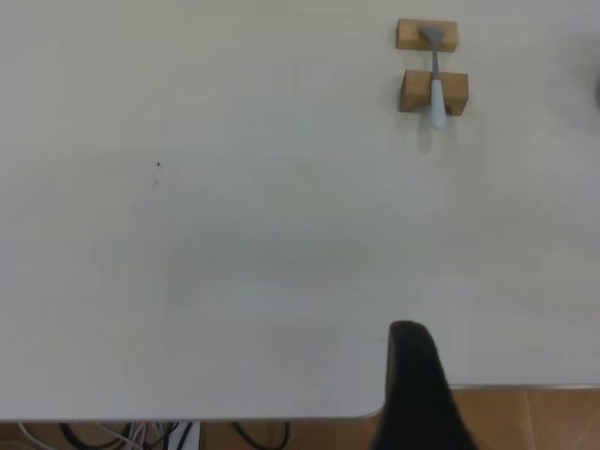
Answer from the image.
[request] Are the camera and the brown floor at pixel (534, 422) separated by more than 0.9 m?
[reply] yep
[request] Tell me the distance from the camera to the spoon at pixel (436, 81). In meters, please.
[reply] 0.53 m
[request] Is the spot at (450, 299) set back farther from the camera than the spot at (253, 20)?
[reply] nope
